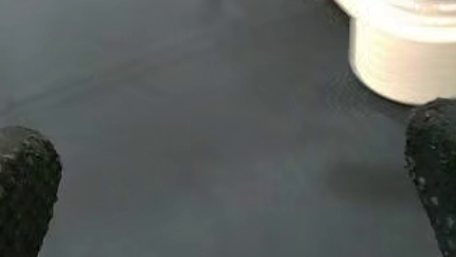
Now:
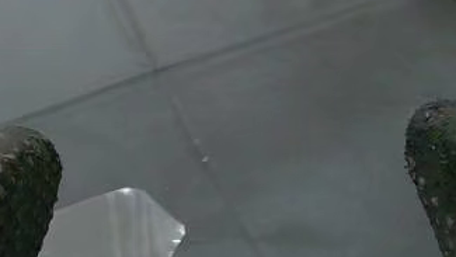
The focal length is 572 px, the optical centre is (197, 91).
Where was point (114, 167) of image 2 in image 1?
hidden
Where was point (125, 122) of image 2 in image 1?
hidden
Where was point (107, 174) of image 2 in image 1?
hidden
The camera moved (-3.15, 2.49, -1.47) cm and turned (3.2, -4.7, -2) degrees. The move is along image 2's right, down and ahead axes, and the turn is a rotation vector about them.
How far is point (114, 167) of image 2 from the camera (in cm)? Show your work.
Same point in image 1: hidden, so can't triangulate
Estimated depth ≈ 25.3 cm
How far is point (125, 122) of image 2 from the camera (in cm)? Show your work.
Same point in image 1: hidden, so can't triangulate
Estimated depth ≈ 27.5 cm
